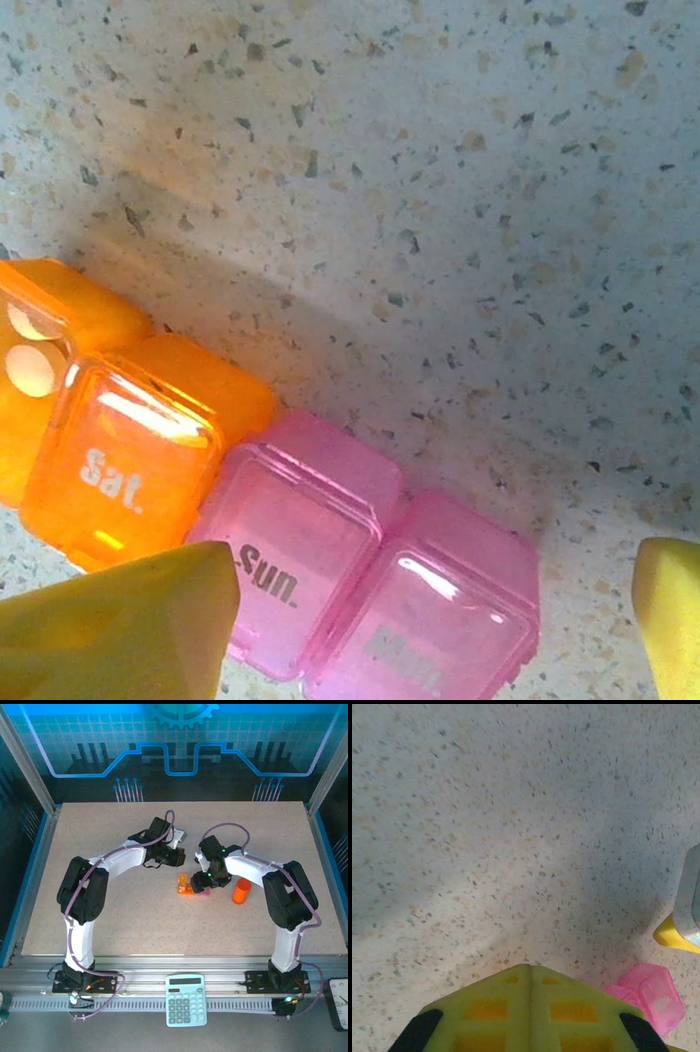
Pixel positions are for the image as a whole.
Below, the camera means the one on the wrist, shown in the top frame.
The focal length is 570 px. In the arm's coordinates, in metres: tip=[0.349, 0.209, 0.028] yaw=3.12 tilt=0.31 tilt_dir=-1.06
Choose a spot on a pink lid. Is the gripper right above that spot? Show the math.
Pink lid: pixel (295, 543)
Going straight down, the gripper lands at: (433, 568)
Error right in the picture ≈ -0.021 m
Error up in the picture ≈ 0.005 m
Picture right, in the arm's axes = (cos(yaw), sin(yaw)) = (cos(3.12), sin(3.12)) = (-1.000, 0.022)
Picture up, in the arm's axes = (-sin(yaw), cos(yaw)) = (-0.022, -1.000)
Move = error right × picture right + error up × picture up = -0.021 × (-1.000, 0.022) + 0.005 × (-0.022, -1.000) = (0.021, -0.005) m
New position = tip + move = (0.349, 0.209) + (0.021, -0.005) = (0.370, 0.204) m
Length of the move = √(0.021² + (-0.005)²) = 0.022 m
Lined up (within 0.02 m)? 0.022 ≥ 0.02, so no
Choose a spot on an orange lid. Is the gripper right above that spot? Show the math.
Orange lid: pixel (124, 469)
Going straight down, the gripper lands at: (433, 568)
Error right in the picture ≈ -0.051 m
Error up in the picture ≈ 0.016 m
Picture right, in the arm's axes = (cos(yaw), sin(yaw)) = (cos(3.12), sin(3.12)) = (-1.000, 0.022)
Picture up, in the arm's axes = (-sin(yaw), cos(yaw)) = (-0.022, -1.000)
Move = error right × picture right + error up × picture up = -0.051 × (-1.000, 0.022) + 0.016 × (-0.022, -1.000) = (0.051, -0.017) m
New position = tip + move = (0.349, 0.209) + (0.051, -0.017) = (0.400, 0.192) m
Length of the move = √(0.051² + (-0.017)²) = 0.054 m
Lined up (within 0.02 m)? 0.054 ≥ 0.02, so no
